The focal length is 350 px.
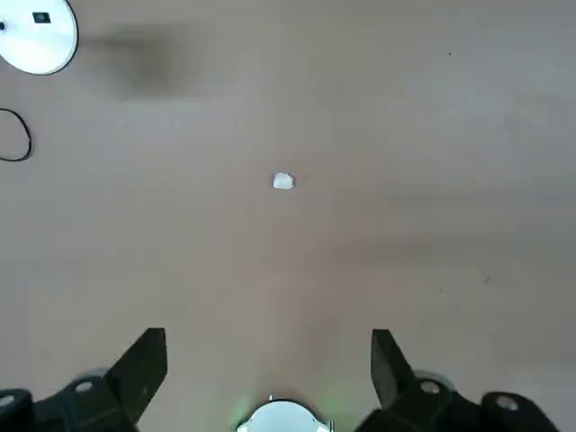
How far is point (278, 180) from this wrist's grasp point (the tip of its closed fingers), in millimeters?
462

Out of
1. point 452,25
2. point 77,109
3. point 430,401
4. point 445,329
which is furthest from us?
point 445,329

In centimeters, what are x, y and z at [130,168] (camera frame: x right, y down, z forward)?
(-28.1, -9.2, 61.3)

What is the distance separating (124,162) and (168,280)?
8.99 inches

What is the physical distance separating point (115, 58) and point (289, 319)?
54.8 centimetres

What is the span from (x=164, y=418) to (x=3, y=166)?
22.83 inches

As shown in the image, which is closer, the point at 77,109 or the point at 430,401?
the point at 430,401

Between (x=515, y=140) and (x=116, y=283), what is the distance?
0.758 meters

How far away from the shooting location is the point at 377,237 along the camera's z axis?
0.625 m

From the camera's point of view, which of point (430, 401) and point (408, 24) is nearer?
point (430, 401)

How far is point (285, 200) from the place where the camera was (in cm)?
61.6

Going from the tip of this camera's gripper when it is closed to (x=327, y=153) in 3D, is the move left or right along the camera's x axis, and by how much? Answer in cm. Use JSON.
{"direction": "right", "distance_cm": 7.2}

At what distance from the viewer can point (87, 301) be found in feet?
2.201

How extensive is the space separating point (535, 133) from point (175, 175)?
0.617 m

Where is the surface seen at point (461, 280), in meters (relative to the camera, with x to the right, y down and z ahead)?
(0.315, 0.109, 0.638)

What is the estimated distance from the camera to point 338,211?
2.025 feet

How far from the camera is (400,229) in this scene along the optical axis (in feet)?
2.038

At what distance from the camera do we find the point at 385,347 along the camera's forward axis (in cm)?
12.1

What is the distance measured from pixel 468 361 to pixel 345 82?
57.1 centimetres

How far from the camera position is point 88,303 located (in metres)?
0.672

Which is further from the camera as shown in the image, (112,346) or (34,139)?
(112,346)

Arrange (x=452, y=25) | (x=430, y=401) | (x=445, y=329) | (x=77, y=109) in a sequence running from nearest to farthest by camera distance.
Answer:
(x=430, y=401), (x=452, y=25), (x=77, y=109), (x=445, y=329)

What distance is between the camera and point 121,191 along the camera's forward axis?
0.623 meters

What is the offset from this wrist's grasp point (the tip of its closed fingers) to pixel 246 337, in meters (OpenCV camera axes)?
(-0.076, 0.176, 0.520)

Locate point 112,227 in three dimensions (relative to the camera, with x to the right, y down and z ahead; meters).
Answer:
(-0.324, 0.011, 0.638)

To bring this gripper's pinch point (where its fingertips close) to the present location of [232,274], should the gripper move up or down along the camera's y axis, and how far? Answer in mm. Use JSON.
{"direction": "down", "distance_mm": 50}

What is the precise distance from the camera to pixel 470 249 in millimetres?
625
